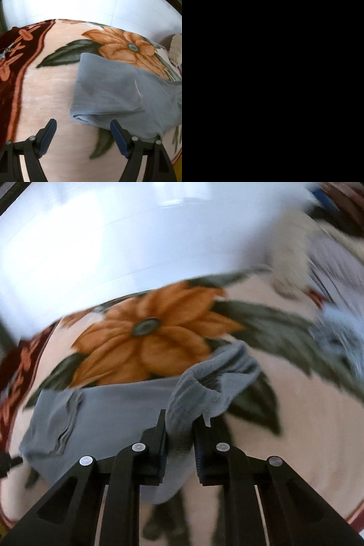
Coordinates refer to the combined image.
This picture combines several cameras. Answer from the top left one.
Q: How far away does the blanket at pixel (46, 90) sit from the point where this was shot? Round it. Say it as you would aloud.
A: Seventeen centimetres.
Q: I want to know how far the pants at pixel (115, 90) is from the camera. Round it. Say it as you would aloud.
A: Eighteen centimetres.
Q: please estimate depth for the large orange flower at pixel (123, 44)
Round it. Say it as you would aloud.
A: Thirty-eight centimetres.
